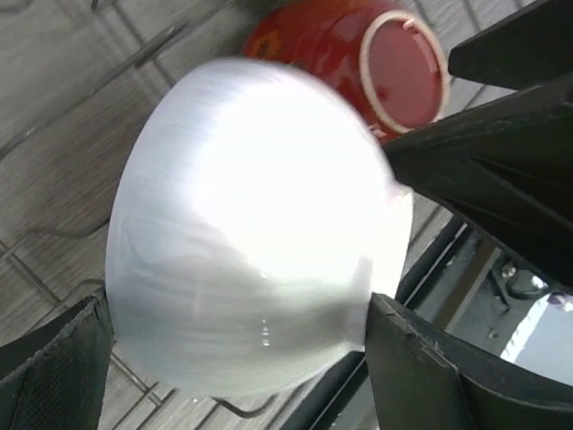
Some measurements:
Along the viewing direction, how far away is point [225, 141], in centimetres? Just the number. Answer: 13
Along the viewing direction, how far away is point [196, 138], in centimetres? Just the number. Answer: 13
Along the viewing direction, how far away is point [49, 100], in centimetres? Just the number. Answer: 23
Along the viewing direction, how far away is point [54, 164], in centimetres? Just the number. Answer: 23
